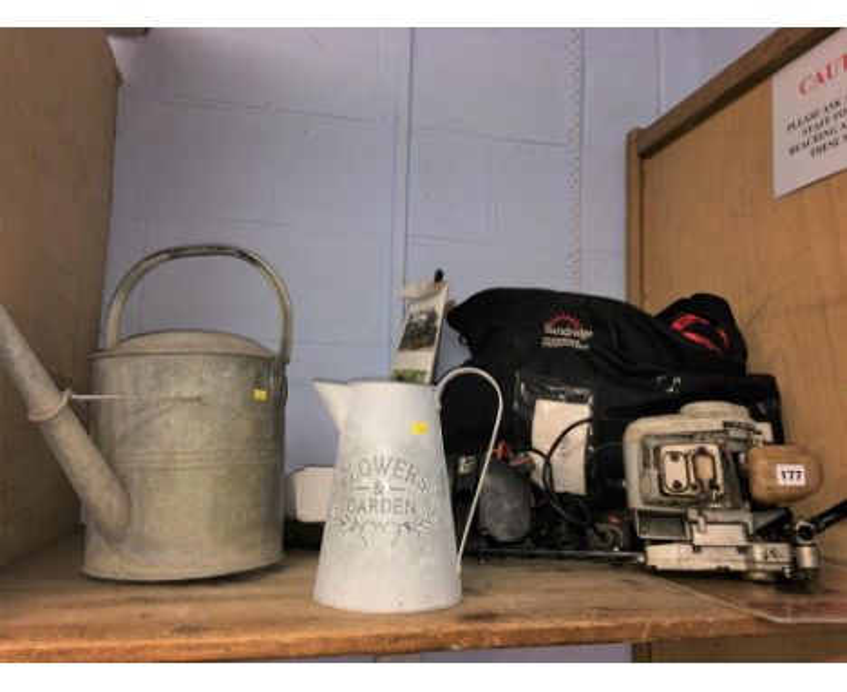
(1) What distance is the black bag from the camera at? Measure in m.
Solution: 1.54 meters.
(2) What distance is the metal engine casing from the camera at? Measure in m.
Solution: 1.31 meters.
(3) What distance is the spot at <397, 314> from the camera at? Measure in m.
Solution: 1.77 meters.
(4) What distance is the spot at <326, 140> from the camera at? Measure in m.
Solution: 1.78 meters.
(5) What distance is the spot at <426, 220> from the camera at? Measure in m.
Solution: 1.80 meters.
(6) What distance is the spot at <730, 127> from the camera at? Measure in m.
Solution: 1.68 meters.
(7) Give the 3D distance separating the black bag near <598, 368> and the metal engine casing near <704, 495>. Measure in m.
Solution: 0.29 meters.
